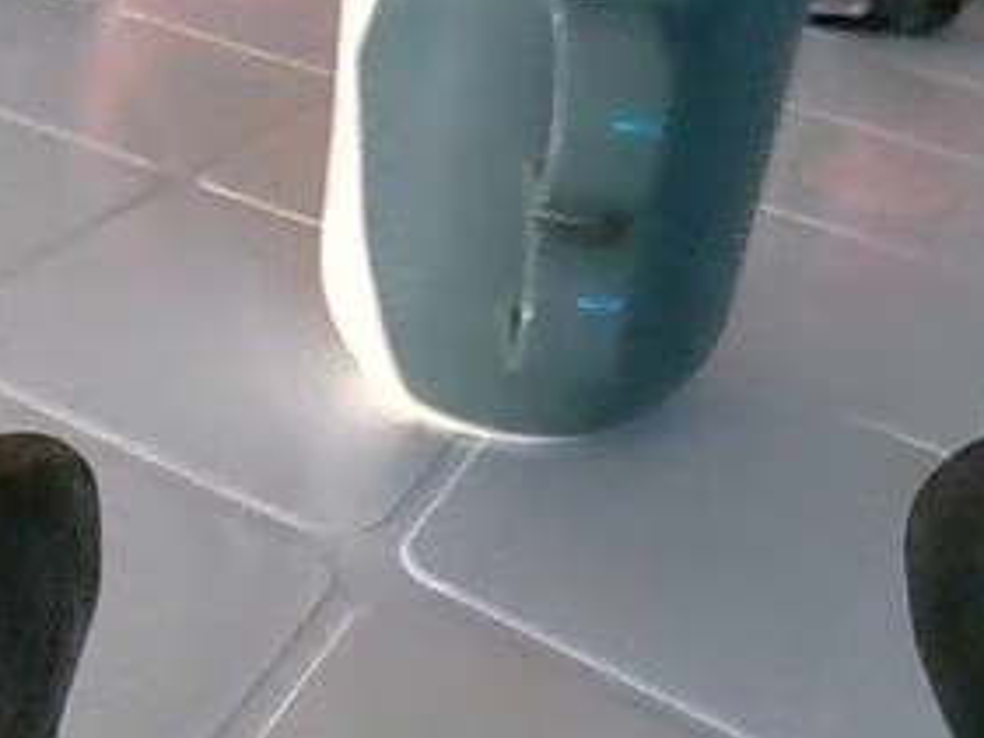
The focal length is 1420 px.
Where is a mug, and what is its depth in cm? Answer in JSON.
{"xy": [569, 22], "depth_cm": 19.4}
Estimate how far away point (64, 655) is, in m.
0.099
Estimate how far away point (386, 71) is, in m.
0.211
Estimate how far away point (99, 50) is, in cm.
43.2
